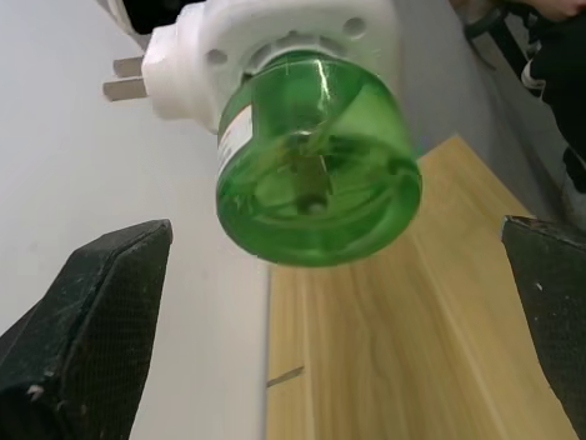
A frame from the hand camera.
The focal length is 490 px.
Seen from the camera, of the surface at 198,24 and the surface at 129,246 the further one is the surface at 198,24.
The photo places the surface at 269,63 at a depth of 12 cm.
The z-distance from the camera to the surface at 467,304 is 40 cm.
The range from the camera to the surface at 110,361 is 7 cm.
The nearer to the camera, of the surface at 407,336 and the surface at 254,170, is the surface at 254,170.
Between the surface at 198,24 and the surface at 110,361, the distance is 9 cm.
